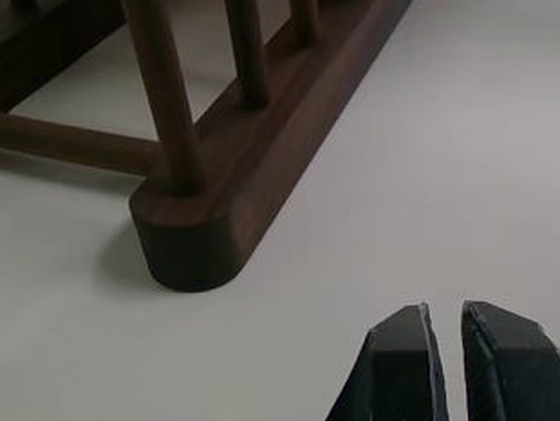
Looking through the camera, point (x=165, y=329) is about 15.7 cm away.
Point (x=416, y=71) lies at roughly 23.9 cm from the camera.
The distance between the lens and point (x=504, y=98) is 22.3 cm.
From the lens, point (x=317, y=130) is about 20.4 cm away.
Of point (x=308, y=129) and point (x=140, y=383), the more remote from the camera is point (x=308, y=129).
The distance between the lens and point (x=297, y=246) is 17.5 cm.
